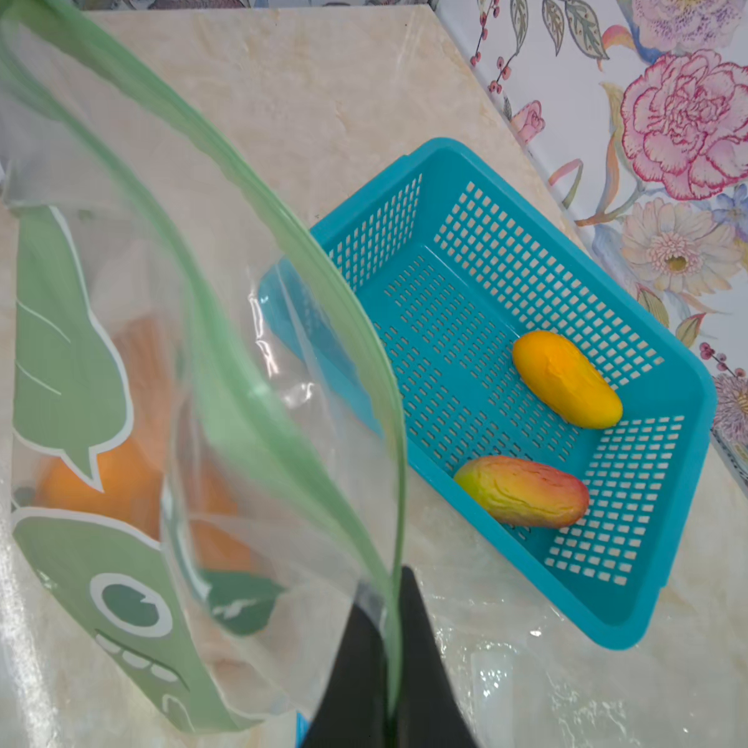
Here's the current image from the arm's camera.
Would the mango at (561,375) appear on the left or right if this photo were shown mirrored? Left
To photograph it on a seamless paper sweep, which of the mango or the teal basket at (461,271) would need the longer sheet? The teal basket
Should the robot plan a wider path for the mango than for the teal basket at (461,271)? No
